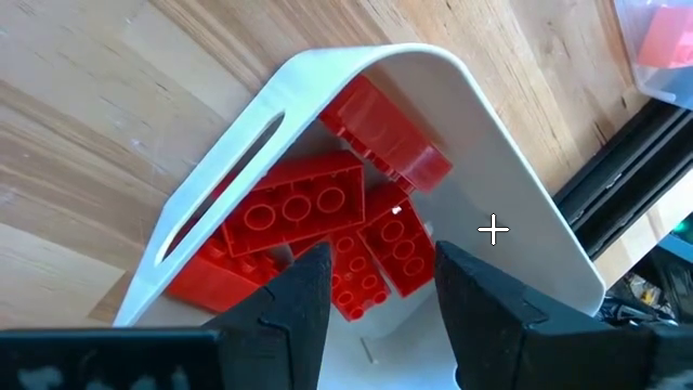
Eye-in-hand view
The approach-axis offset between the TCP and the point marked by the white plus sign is 11.8 cm.
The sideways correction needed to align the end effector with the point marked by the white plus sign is 8.4 cm right.
